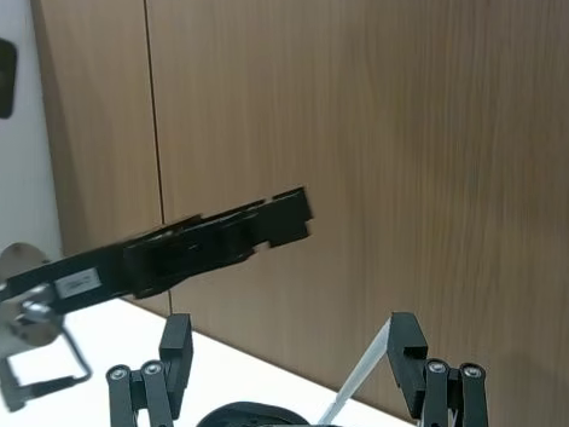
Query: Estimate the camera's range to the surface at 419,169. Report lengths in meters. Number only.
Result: 0.400
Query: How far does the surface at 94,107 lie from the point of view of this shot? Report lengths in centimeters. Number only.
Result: 73.9
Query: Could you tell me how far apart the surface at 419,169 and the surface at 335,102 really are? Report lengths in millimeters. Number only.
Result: 102
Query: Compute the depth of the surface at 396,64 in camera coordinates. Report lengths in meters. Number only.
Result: 0.397
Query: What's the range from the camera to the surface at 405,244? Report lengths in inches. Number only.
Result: 16.6
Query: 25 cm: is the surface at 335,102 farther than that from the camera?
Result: yes
